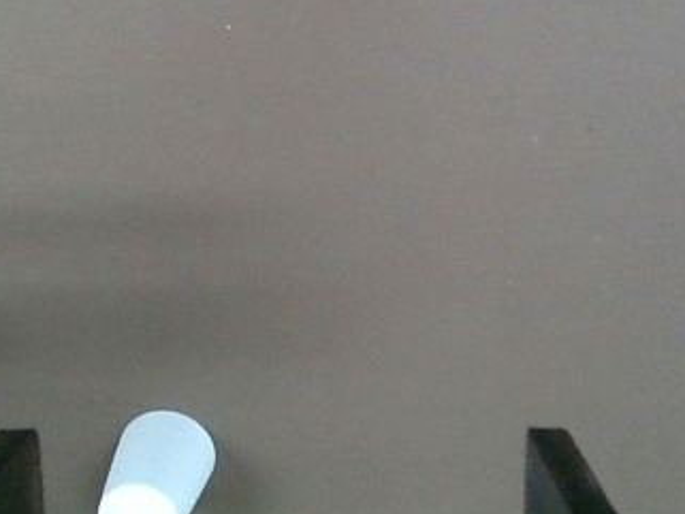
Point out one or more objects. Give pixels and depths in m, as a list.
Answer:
- blue cup (154, 483): 0.581 m

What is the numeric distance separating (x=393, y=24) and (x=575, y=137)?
14.7 centimetres

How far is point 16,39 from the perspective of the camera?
0.551 metres

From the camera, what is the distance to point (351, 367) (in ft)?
2.077

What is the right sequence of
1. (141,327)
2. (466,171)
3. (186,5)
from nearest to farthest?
(186,5)
(466,171)
(141,327)

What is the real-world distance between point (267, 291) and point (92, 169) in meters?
0.154

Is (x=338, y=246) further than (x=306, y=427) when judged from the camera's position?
No

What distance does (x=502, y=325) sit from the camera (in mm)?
617

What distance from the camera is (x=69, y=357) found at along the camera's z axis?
0.636 m

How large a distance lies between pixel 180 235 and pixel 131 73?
0.399ft

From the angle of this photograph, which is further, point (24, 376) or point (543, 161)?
point (24, 376)

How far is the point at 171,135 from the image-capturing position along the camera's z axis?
22.54 inches

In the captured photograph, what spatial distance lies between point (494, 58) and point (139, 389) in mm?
362

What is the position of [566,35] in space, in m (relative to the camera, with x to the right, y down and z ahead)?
(0.149, -0.148, 0.541)

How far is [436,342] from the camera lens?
62.4 cm

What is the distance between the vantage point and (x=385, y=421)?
649 mm

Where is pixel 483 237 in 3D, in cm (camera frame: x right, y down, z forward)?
(10.0, -1.5, 59.4)

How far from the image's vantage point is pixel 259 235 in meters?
0.598
